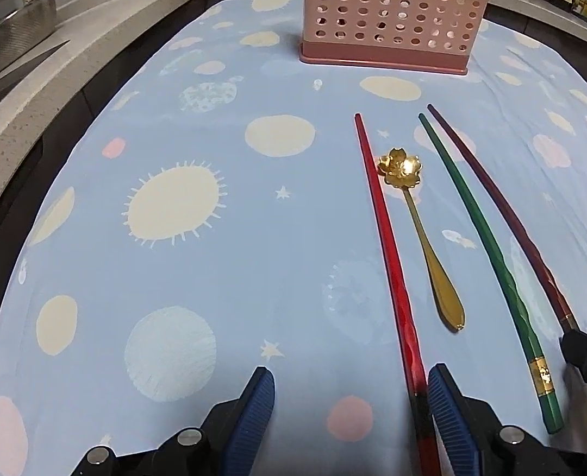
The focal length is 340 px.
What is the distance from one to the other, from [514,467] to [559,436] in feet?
0.32

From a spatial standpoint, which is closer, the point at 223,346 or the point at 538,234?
the point at 223,346

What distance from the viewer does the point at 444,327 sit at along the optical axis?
0.456 ft

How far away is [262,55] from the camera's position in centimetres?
31.9

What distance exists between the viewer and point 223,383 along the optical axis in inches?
5.18

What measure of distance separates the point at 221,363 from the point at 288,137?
15.6 cm

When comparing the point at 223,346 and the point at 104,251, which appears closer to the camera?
the point at 223,346

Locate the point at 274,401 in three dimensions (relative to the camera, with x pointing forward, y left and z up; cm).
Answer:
(12.4, 1.0, -6.5)

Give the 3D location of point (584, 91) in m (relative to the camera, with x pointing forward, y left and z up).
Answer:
(0.334, -0.428, 0.255)

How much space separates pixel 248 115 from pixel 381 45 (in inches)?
6.25

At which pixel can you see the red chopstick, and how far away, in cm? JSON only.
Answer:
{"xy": [392, 284], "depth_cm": 15.4}

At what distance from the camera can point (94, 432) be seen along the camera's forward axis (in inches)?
4.63

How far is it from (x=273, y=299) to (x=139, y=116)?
21.5cm

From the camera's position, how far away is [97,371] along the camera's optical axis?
0.14 meters

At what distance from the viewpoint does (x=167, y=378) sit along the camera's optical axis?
134mm

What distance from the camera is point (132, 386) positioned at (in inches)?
5.19

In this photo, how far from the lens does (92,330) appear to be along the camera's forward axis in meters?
0.15

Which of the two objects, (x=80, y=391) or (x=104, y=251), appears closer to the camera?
(x=80, y=391)
